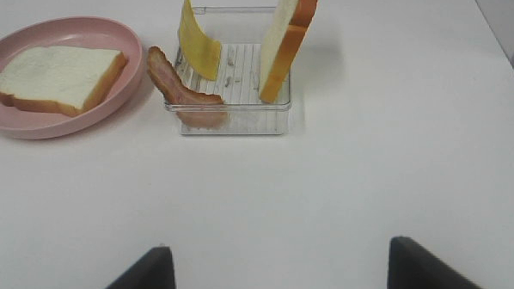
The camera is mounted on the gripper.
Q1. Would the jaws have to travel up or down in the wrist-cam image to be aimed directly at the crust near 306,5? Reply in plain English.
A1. To aim directly at the crust near 306,5, the end effector must shift, in its own camera frame, up.

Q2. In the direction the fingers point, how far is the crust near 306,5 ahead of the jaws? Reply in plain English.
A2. For the fingertips to be even with the crust near 306,5, the arm must advance 31.9 centimetres.

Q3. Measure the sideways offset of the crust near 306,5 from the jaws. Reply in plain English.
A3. The lateral shift required before the jaws line up with the crust near 306,5 is 3.5 centimetres right.

